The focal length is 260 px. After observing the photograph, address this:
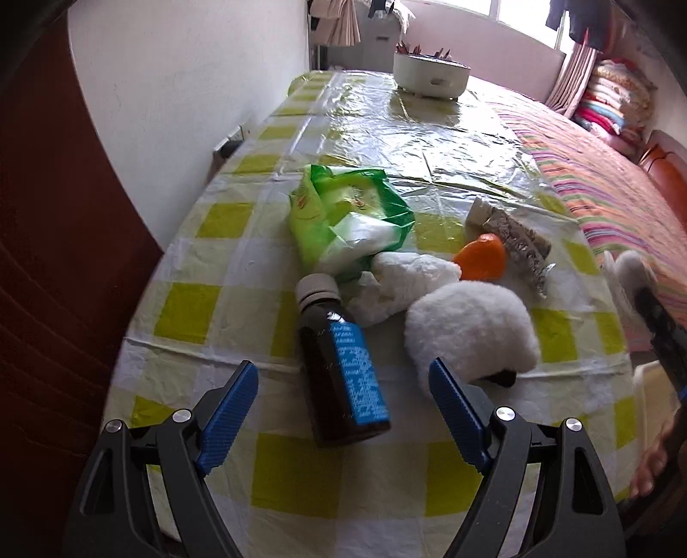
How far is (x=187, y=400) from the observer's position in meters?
0.16

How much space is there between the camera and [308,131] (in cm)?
37.2

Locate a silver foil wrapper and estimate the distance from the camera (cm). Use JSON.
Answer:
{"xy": [523, 245], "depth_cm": 21.9}

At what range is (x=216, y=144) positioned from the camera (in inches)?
22.04

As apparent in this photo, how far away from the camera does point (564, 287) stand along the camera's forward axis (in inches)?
8.58

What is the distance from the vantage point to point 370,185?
0.793 feet

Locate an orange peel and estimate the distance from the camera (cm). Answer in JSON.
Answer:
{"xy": [479, 258], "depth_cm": 19.7}

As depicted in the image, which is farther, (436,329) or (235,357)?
(235,357)

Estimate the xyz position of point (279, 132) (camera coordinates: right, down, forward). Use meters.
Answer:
(-0.107, -0.264, 0.372)

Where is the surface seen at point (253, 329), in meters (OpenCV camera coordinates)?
(-0.068, 0.029, 0.189)

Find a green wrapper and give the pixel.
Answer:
(343, 210)

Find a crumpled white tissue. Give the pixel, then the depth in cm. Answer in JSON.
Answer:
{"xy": [408, 280], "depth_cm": 17.6}

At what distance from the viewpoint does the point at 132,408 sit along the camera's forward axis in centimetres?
14.4

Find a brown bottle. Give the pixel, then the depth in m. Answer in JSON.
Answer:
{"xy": [338, 364], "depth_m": 0.133}

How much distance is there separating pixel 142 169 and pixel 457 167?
21.02 inches

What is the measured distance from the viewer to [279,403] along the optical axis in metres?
0.16

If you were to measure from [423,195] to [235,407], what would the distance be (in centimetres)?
28.2

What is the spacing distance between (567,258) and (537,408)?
0.21 m

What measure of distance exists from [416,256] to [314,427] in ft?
0.44

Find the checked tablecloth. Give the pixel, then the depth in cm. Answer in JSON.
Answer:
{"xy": [193, 301], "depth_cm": 19.9}

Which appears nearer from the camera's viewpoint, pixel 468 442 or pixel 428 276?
pixel 468 442

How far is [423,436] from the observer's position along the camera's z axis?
0.491 feet

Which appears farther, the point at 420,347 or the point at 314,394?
the point at 420,347
